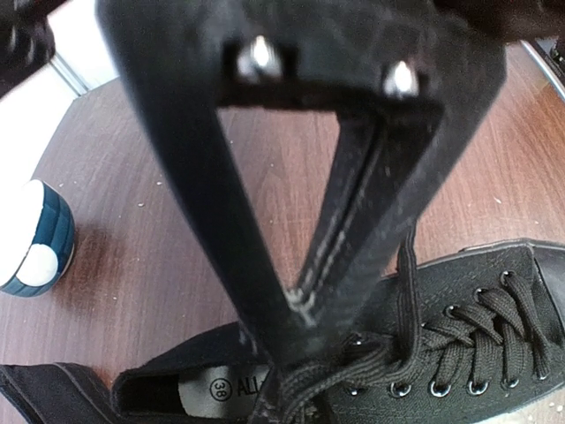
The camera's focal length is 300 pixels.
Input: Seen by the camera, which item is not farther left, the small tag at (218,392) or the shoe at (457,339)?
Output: the shoe
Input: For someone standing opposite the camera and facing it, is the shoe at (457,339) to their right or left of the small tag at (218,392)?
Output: left
